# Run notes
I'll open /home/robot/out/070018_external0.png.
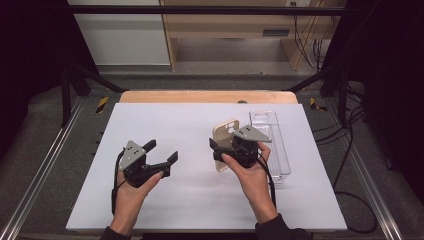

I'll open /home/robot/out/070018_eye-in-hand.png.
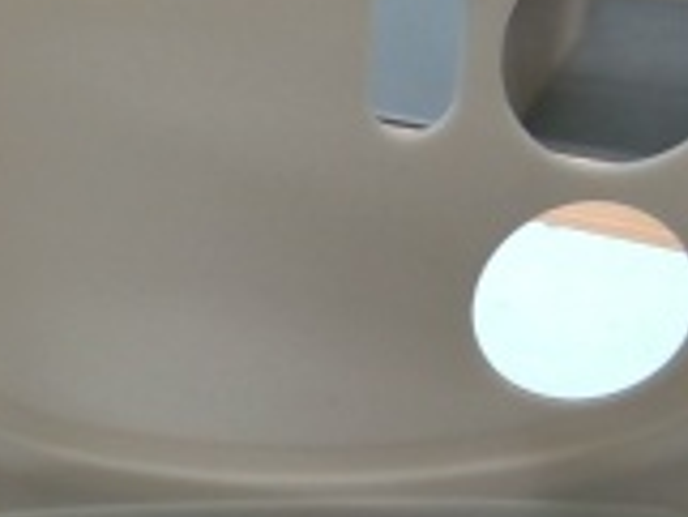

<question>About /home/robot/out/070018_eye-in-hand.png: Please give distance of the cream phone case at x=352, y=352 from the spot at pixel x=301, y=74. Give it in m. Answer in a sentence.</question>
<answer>As the crow flies, the cream phone case at x=352, y=352 to the spot at pixel x=301, y=74 is 0.021 metres.</answer>
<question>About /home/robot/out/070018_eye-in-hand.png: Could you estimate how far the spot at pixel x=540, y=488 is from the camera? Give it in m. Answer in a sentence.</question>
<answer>The spot at pixel x=540, y=488 lies at roughly 0.077 metres from the camera.</answer>
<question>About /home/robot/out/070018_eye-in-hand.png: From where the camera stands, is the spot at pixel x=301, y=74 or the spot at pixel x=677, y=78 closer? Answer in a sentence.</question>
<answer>Looking at the spot at pixel x=301, y=74 and the spot at pixel x=677, y=78, the camera sits closer to the spot at pixel x=301, y=74.</answer>
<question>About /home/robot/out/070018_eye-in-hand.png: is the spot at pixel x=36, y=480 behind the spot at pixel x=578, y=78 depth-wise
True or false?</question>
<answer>False.</answer>
